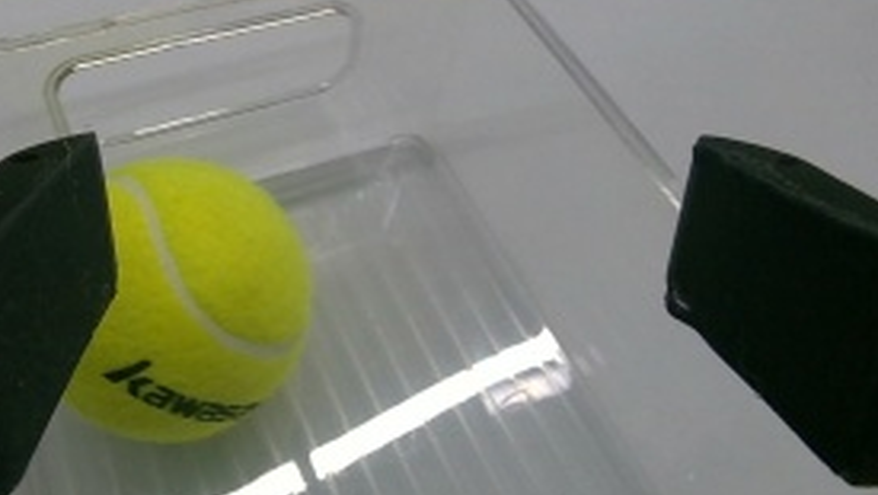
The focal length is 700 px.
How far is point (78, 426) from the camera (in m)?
0.175
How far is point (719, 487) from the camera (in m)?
0.188
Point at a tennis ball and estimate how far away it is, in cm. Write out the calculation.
Position in the image: (189, 356)
Edge pixels: (172, 442), (223, 168)
Span in the image = √((223 - 172)² + (442 - 168)²) = 279 px
Actual span ≈ 6.3 cm
Distance from the camera = focal length × actual span / span in the image = 700 × 6.3 / 279 = 15.8 cm
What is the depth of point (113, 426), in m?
0.157
